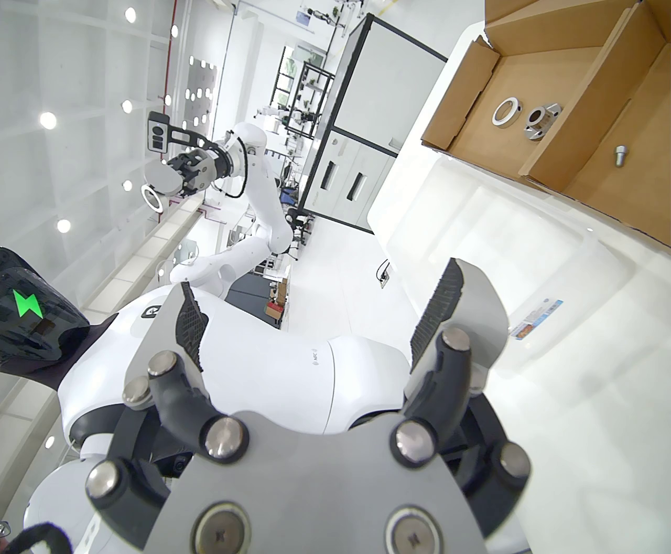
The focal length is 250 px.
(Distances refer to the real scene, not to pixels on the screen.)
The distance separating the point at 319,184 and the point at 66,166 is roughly 5376 millimeters.
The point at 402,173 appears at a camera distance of 752 millimeters.
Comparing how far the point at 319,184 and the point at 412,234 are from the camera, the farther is the point at 319,184.
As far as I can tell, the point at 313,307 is 3801 millimeters from the camera.
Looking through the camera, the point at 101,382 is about 348 millimeters away.
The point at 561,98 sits 327 millimeters from the camera.
